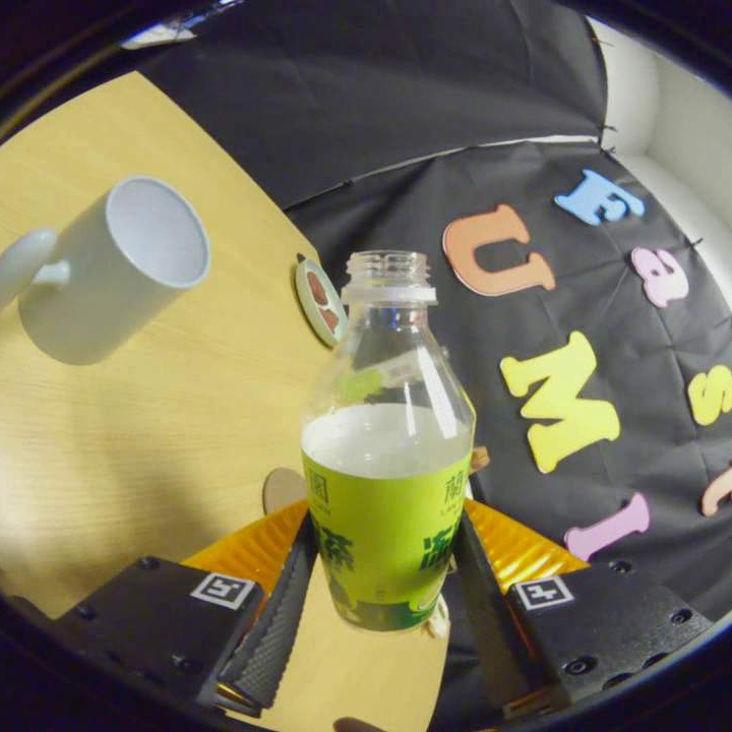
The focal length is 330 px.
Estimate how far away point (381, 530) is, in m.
0.09
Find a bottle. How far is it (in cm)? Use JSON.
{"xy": [386, 435], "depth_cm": 9.0}
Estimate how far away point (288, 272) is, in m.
0.65
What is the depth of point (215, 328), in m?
0.32
